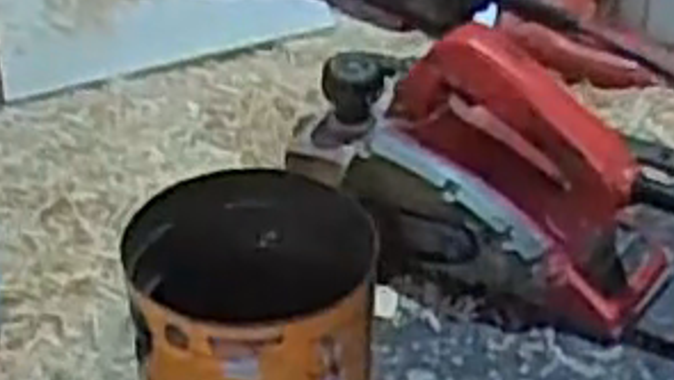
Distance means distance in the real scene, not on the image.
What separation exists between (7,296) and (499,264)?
1.026 feet

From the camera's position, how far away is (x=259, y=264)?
77.7cm

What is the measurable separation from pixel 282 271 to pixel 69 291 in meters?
0.193

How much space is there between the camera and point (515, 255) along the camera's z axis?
2.816ft

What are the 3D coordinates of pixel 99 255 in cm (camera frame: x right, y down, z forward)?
(-15.8, 4.3, 93.7)

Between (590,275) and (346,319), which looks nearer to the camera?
(346,319)

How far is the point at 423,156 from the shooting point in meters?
0.871

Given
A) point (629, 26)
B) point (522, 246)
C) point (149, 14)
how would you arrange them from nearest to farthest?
point (522, 246), point (629, 26), point (149, 14)

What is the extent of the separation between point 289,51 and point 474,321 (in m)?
0.352

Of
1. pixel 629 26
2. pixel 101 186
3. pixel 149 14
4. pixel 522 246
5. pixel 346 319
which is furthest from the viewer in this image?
pixel 149 14

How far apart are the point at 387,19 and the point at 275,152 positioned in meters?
0.176

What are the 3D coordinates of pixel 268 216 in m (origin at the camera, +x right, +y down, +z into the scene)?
(-0.038, 0.014, 0.775)

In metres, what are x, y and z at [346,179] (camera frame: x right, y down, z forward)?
(0.006, -0.007, 0.916)

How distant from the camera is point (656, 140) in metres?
0.981

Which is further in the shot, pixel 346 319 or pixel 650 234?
pixel 650 234

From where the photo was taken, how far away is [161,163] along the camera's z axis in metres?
1.025

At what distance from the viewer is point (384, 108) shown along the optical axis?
927 millimetres

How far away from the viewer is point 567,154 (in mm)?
853

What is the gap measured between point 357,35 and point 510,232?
339 millimetres

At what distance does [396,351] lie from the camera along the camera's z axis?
33.87 inches

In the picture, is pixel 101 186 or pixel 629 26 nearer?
pixel 101 186

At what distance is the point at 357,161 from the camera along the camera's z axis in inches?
35.34

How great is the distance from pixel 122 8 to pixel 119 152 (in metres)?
0.257
